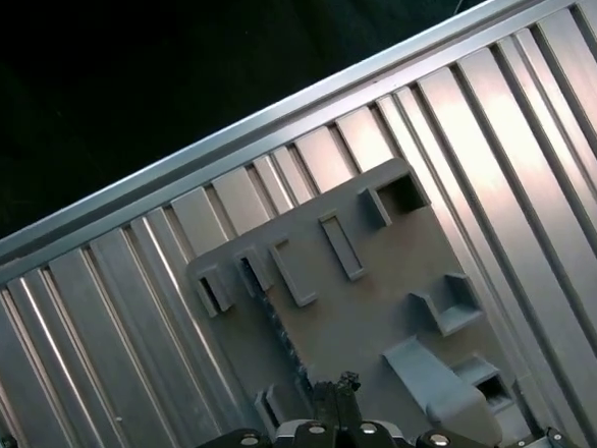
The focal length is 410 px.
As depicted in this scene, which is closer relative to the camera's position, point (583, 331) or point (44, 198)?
point (583, 331)

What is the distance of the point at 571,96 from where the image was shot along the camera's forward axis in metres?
0.348

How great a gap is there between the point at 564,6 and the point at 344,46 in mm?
881

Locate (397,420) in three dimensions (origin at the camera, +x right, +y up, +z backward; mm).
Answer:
(84, -165, -335)

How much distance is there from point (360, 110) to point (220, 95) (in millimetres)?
898

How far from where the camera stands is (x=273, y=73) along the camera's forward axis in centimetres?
116.4

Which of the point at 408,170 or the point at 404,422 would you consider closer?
the point at 408,170

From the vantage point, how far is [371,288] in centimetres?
33.8

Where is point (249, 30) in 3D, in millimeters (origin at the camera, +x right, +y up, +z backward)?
(-143, 563, -1176)

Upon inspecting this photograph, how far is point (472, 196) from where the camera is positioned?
1.137ft

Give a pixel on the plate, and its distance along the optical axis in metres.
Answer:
(284, 336), 0.329 metres

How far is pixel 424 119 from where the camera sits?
0.350m

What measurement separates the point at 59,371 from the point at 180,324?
0.367ft

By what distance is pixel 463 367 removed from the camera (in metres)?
0.323

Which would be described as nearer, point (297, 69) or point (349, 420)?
point (349, 420)

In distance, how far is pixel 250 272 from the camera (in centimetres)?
31.9

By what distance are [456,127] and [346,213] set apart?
0.122 meters

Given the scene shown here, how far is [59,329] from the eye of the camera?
0.347 meters
